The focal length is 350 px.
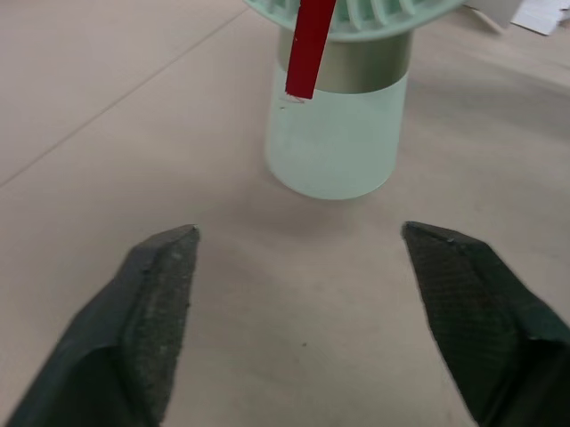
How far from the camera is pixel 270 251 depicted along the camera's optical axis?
20.3cm

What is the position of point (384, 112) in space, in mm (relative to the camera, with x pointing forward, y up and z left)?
(184, 52, -51)

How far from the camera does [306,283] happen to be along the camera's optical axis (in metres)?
0.190

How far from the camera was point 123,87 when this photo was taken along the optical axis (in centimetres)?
29.1

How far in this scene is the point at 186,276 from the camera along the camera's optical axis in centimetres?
8.7

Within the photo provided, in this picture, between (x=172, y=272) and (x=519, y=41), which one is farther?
(x=519, y=41)

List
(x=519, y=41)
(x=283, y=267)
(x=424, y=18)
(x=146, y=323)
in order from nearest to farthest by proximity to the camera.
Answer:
(x=146, y=323) < (x=424, y=18) < (x=283, y=267) < (x=519, y=41)

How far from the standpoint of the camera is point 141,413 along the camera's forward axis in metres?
0.062

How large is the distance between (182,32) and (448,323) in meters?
0.367

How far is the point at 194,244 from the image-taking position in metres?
0.097

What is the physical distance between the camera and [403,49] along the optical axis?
0.535 ft

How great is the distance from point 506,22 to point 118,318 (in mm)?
487

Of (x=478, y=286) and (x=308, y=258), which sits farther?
(x=308, y=258)

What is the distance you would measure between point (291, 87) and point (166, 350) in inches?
3.83

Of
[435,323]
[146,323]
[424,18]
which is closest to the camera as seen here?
[146,323]

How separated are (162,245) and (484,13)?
47.6cm

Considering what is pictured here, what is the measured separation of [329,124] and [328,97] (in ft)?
0.051

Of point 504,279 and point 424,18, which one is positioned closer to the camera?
point 504,279

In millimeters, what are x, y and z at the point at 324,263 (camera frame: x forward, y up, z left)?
(199, -30, -22)

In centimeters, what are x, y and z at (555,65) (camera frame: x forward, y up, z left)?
(34.9, 14.8, -27.2)

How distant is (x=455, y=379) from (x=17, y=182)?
0.891 feet

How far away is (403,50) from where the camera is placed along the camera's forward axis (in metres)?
0.164

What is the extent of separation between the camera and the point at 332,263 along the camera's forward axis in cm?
20.0
